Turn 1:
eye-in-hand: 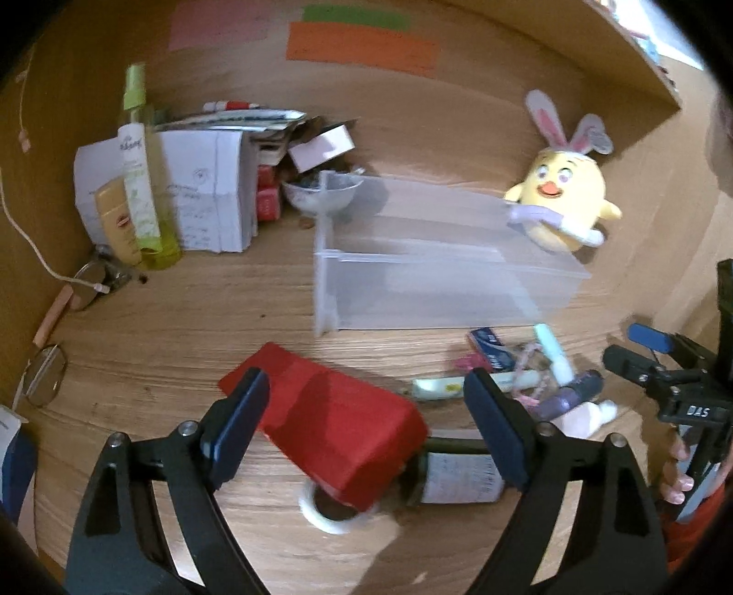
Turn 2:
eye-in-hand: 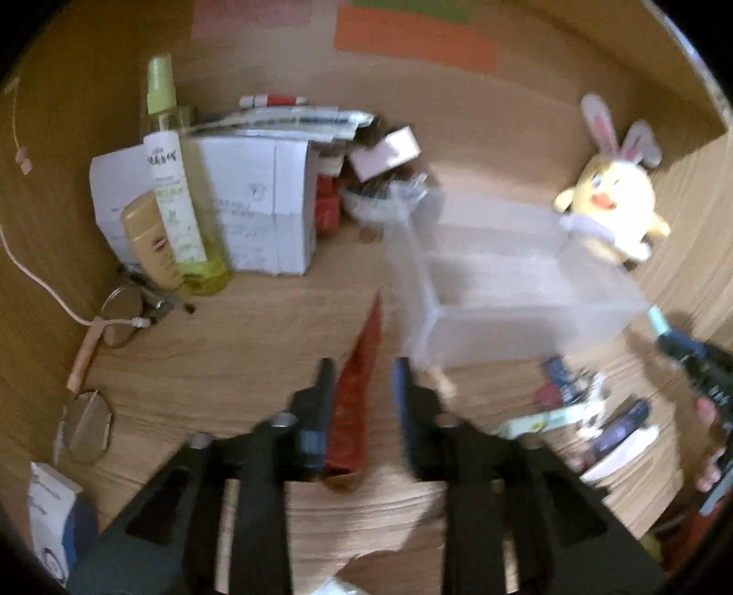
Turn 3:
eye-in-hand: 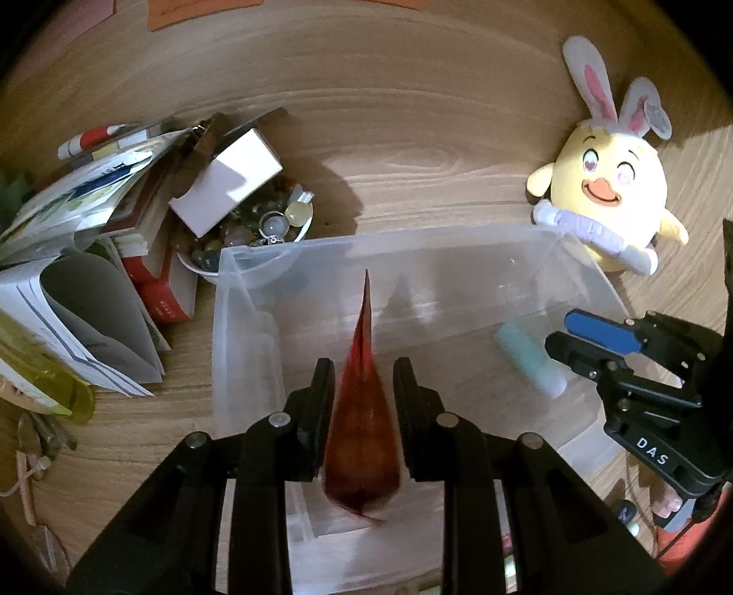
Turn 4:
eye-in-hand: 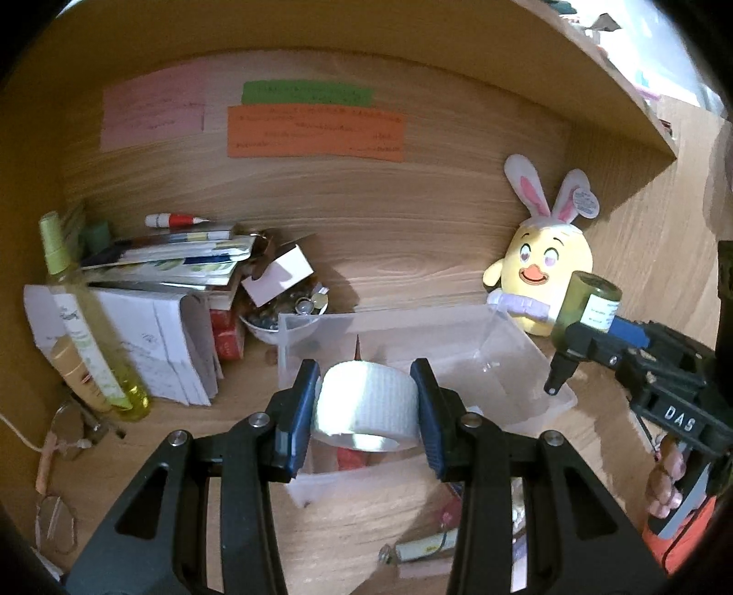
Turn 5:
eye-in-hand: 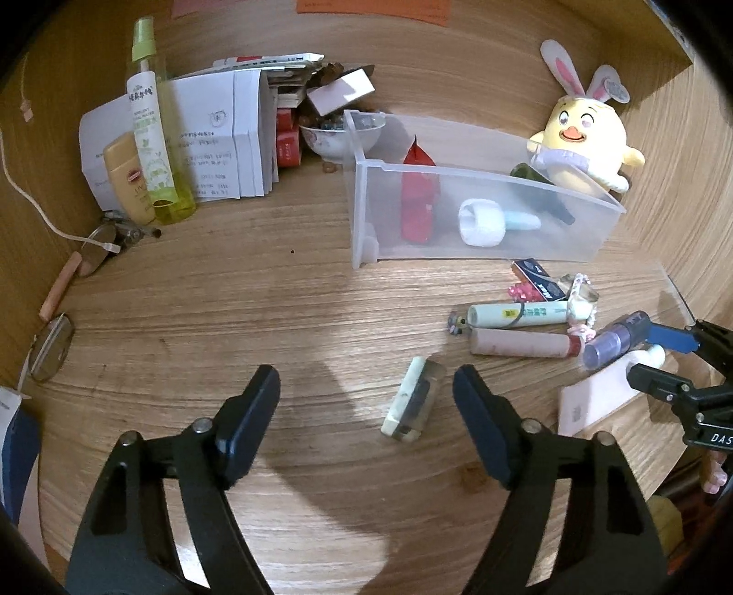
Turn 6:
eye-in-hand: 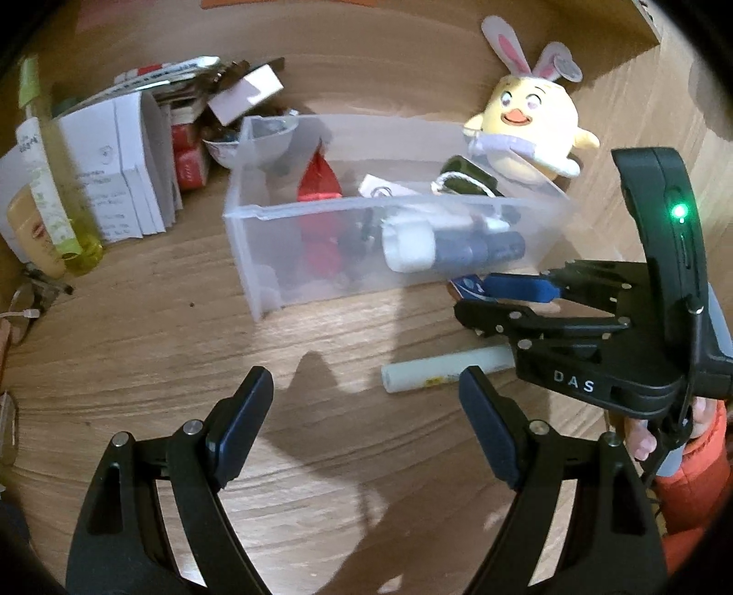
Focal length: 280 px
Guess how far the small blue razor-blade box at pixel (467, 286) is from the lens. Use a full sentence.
The range from the camera to the small blue razor-blade box at pixel (467, 286) is 19.3 centimetres.
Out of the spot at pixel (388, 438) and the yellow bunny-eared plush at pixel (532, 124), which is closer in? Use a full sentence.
Of the spot at pixel (388, 438) and the yellow bunny-eared plush at pixel (532, 124), the one in front from the camera's view is the spot at pixel (388, 438).
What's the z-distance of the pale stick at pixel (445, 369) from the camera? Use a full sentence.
The pale stick at pixel (445, 369) sits 14.3 centimetres from the camera.
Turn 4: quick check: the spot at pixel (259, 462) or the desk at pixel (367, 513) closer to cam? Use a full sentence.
Depth-wise, of the spot at pixel (259, 462) and the desk at pixel (367, 513), the nearer is the spot at pixel (259, 462).
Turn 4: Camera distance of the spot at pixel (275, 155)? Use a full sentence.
Measured from the camera, the spot at pixel (275, 155) is 28.0 centimetres away.
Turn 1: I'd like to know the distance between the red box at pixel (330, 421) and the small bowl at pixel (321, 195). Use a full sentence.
The direct distance between the red box at pixel (330, 421) and the small bowl at pixel (321, 195) works out to 18.2 centimetres.
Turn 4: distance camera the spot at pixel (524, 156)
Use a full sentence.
The spot at pixel (524, 156) lies at roughly 33.1 centimetres from the camera.
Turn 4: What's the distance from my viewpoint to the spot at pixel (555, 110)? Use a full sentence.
The camera is separated from the spot at pixel (555, 110) by 29.6 centimetres.
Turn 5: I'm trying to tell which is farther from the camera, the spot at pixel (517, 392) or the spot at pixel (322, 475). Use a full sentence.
As for the spot at pixel (517, 392) and the spot at pixel (322, 475), the farther away is the spot at pixel (517, 392).
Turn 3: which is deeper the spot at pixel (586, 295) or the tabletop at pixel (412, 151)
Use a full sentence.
Of the spot at pixel (586, 295) and the tabletop at pixel (412, 151), the camera is farther from the tabletop at pixel (412, 151).
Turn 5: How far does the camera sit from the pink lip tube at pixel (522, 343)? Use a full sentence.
The camera is separated from the pink lip tube at pixel (522, 343) by 14.5 centimetres.
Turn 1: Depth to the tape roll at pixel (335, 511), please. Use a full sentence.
Seen from the camera, the tape roll at pixel (335, 511) lies at a depth of 12.1 centimetres.
